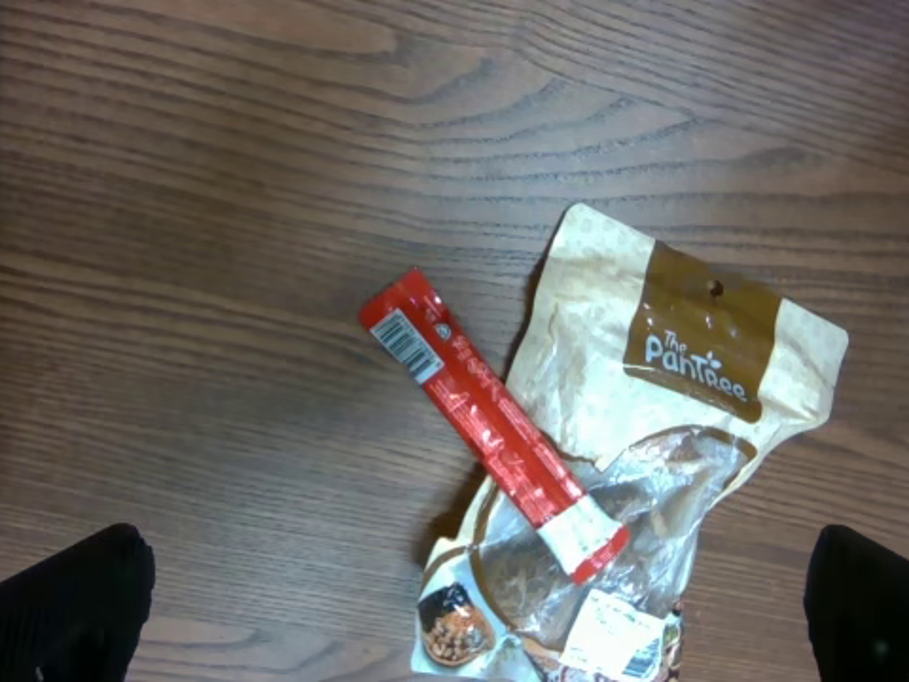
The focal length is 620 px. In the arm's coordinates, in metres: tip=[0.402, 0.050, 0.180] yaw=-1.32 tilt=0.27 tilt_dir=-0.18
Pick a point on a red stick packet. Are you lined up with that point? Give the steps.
Red stick packet: at (406, 319)
Going straight down, the gripper lands at: (421, 334)
Error right in the image ~ -0.007 m
Error up in the image ~ 0.007 m
Image right, in the arm's axes = (cos(yaw), sin(yaw)) = (cos(-1.32), sin(-1.32)) = (0.248, -0.969)
Image up, in the arm's axes = (-sin(yaw), cos(yaw)) = (0.969, 0.248)
Move = error right * image right + error up * image up = -0.007 * (0.248, -0.969) + 0.007 * (0.969, 0.248) = (0.005, 0.009) m
New position = tip + move = (0.402, 0.050) + (0.005, 0.009) = (0.407, 0.059) m
Distance to move = sqrt(0.005**2 + 0.009**2) = 0.010 m
Lined up (within 0.02 m)? 0.010 < 0.02, so yes
